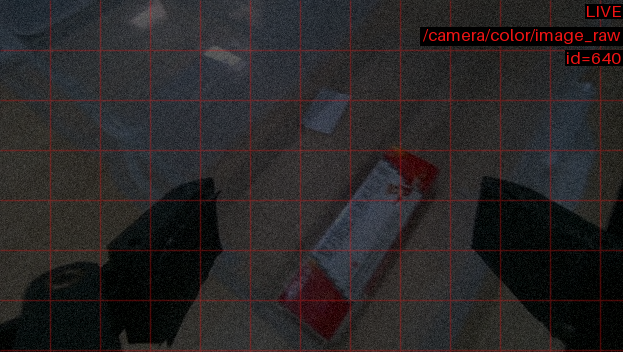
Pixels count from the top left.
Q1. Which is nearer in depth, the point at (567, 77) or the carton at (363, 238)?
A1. The carton at (363, 238)

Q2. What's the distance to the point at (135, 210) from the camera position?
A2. Approximately 270 millimeters

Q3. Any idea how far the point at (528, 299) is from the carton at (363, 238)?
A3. Approximately 129 millimeters

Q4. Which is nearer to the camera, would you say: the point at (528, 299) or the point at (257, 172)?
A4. The point at (528, 299)

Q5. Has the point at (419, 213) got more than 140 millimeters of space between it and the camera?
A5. Yep

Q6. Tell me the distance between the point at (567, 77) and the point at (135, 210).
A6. Approximately 414 millimeters

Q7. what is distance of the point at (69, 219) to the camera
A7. Approximately 269 millimeters

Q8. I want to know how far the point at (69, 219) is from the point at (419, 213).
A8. Approximately 288 millimeters

